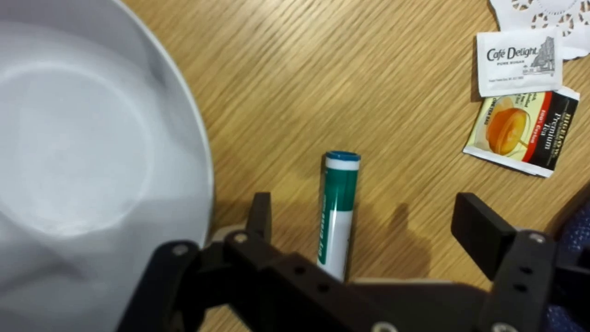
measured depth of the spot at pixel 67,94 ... 6.6 in
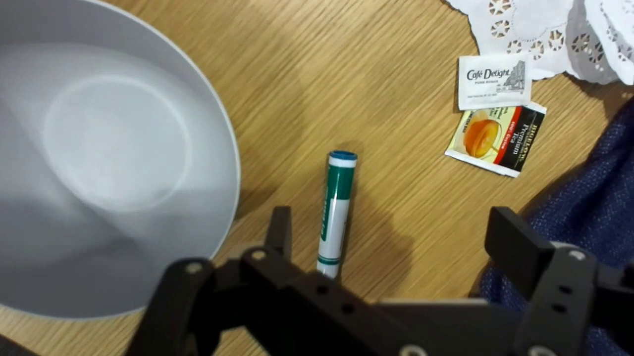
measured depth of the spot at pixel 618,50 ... 10.0 in
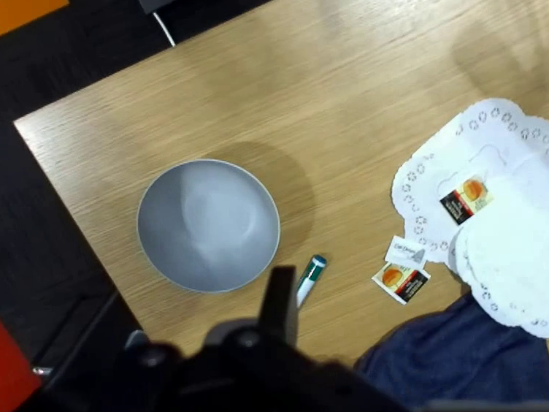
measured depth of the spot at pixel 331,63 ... 26.5 in
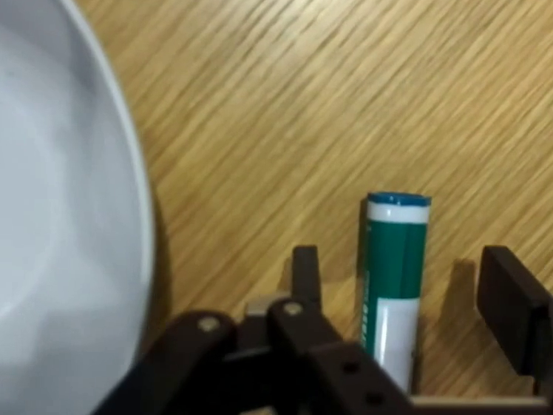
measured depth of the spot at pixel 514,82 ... 6.8 in
